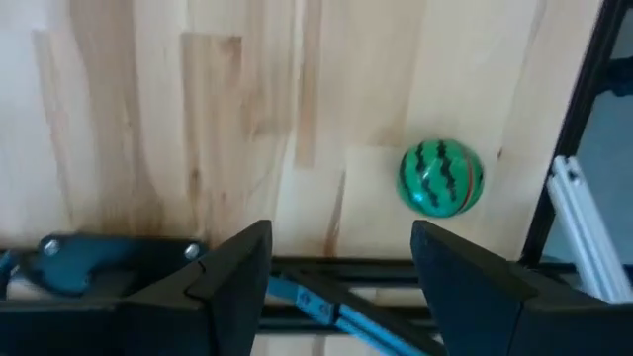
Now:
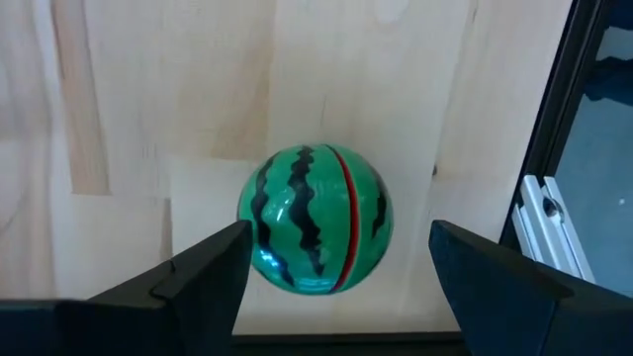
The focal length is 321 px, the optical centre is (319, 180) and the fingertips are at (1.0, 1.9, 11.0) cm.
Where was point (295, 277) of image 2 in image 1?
[439, 204]
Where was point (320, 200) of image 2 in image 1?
[454, 165]
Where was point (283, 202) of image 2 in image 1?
[436, 166]
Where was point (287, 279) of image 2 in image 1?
[435, 205]
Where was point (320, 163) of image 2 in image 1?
[451, 148]
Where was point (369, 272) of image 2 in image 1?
[476, 202]
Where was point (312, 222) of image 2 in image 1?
[451, 176]
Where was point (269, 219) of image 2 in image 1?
[428, 175]
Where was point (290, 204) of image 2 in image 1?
[440, 167]
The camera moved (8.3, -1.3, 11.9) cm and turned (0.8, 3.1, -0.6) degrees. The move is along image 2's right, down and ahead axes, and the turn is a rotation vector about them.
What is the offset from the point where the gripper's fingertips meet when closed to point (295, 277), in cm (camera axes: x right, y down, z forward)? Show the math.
In image 1: (439, 204)
Lens distortion: small
Corrected for the turn = (439, 204) rotated by (-0.8, -3.1, 0.6) degrees = (419, 209)
Shift in x = 419 − 295 = 124 px
Pixels from centre = 419 − 319 = 100 px
Depth = (focal length × move right − pixels from centre × move ahead) / shift = (321 × 8.3 − 100 × 11.9) / 124 = (2664.3 − 1190) / 124 = 1474.3 / 124 = 11.9 cm
Right of the camera = (x − centre x) × depth / focal length = (295 − 319) × 11.9 / 321 = -0.9 cm
Down from the camera = (y − centre y) × depth / focal length = (277 − 180) × 11.9 / 321 = 3.6 cm
From the fingertips = (right, down, depth) − fingertips = (-0.9, 3.6, 11.9) − (1.0, 1.9, 11.0) = (-1.9, 1.7, 0.9) cm
Would closing now pinch that exact spot? no
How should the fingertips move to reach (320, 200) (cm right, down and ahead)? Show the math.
In image 1: (454, 165)
Lens distortion: small
Corrected for the turn = (454, 165) rotated by (-0.8, -3.1, 0.6) degrees = (434, 171)
Shift in x = 434 − 320 = 114 px
Pixels from centre = 434 − 319 = 115 px
Depth = (focal length × move right − pixels from centre × move ahead) / shift = (321 × 8.3 − 115 × 11.9) / 114 = (2664.3 − 1368.5) / 114 = 1295.8 / 114 = 11.4 cm
Right of the camera = (x − centre x) × depth / focal length = (320 − 319) × 11.4 / 321 = 0.0 cm
Down from the camera = (y − centre y) × depth / focal length = (200 − 180) × 11.4 / 321 = 0.7 cm
From the fingertips = (right, down, depth) − fingertips = (0.0, 0.7, 11.4) − (1.0, 1.9, 11.0) = (-1.0, -1.2, 0.4) cm
Would closing now pinch that exact spot? maybe
